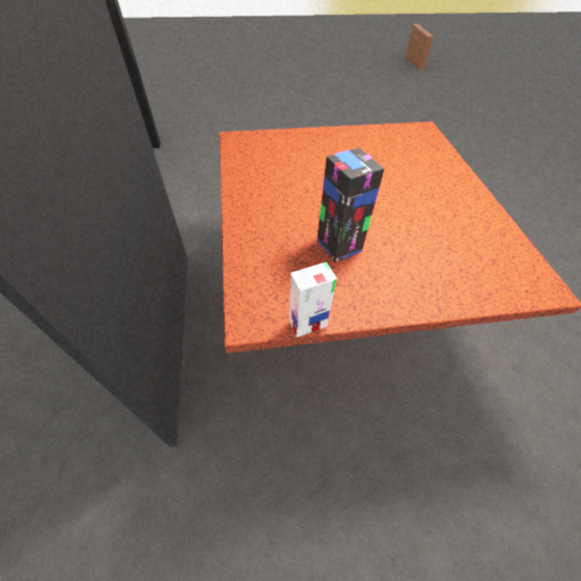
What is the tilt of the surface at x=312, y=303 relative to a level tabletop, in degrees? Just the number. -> 90
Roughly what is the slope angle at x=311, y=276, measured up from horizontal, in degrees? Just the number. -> 0
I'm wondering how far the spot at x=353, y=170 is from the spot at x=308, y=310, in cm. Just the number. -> 26.9
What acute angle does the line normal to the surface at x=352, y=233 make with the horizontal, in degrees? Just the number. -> 0
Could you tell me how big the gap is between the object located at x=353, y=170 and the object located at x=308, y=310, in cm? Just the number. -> 14.3
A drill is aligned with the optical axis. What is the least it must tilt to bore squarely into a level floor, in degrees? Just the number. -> 38
